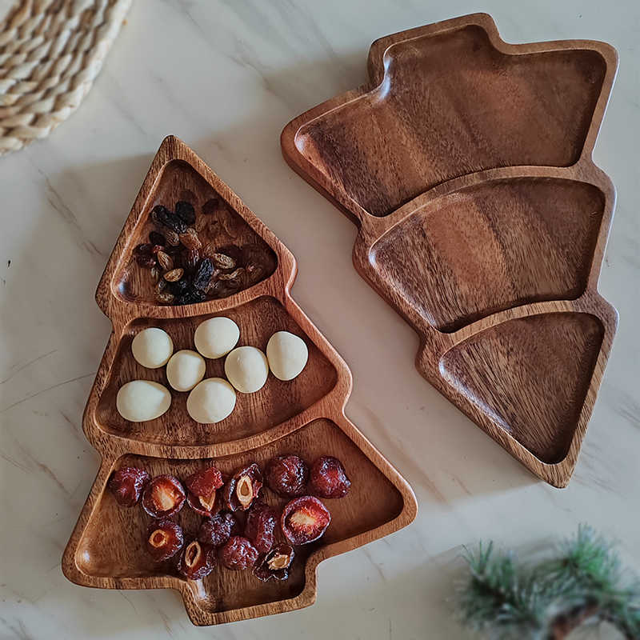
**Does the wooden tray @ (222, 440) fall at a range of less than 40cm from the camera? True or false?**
False

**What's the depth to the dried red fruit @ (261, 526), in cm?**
54.5

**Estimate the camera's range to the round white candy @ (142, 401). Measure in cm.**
54.5

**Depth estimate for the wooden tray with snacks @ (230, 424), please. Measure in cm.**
55.8

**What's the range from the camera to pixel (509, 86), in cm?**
57.1

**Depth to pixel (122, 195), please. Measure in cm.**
57.8

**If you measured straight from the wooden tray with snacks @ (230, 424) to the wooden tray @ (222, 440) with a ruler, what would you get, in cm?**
1.0

